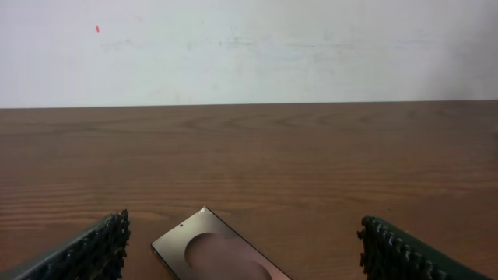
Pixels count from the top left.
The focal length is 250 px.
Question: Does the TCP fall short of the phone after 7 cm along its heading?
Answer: Yep.

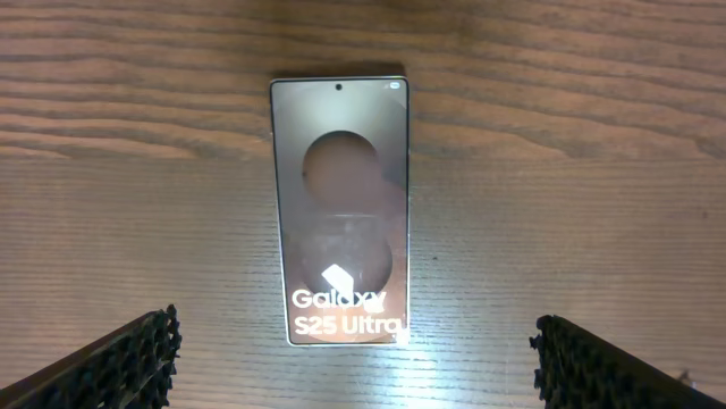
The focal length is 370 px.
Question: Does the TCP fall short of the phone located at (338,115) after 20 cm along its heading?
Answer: Nope.

